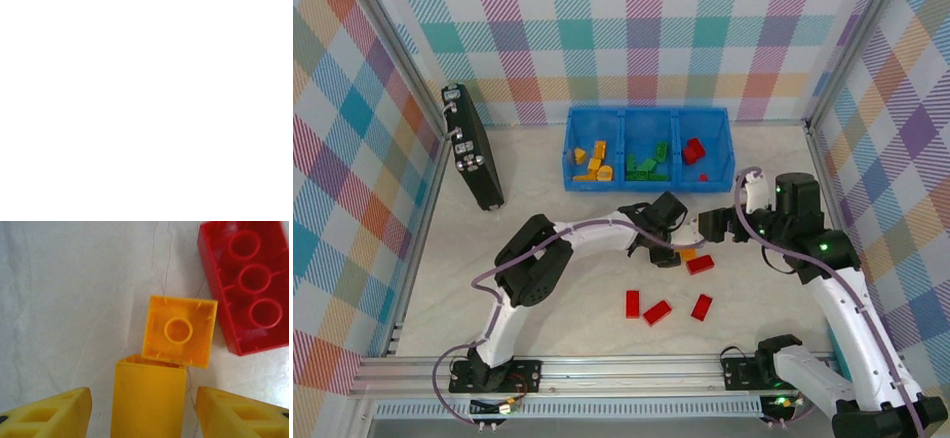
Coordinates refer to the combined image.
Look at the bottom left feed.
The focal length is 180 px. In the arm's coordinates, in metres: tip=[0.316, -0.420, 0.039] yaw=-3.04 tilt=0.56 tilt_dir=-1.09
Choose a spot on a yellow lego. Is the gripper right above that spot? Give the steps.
Yellow lego: at (149, 399)
Spot straight below the gripper: (143, 397)
Offset right in the image ≈ 0.005 m
Offset up in the image ≈ 0.004 m
Image right, in the arm's axes = (cos(yaw), sin(yaw)) = (cos(-3.04), sin(-3.04)) = (-0.995, -0.101)
Image up, in the arm's axes = (-sin(yaw), cos(yaw)) = (0.101, -0.995)
Move = offset right * image right + offset up * image up = 0.005 * (-0.995, -0.101) + 0.004 * (0.101, -0.995) = (-0.005, -0.004) m
New position = tip + move = (0.316, -0.420) + (-0.005, -0.004) = (0.311, -0.424) m
Distance to move = sqrt((-0.005)^2 + (-0.004)^2) = 0.006 m
Lined up (within 0.02 m)? 0.006 < 0.02, so yes
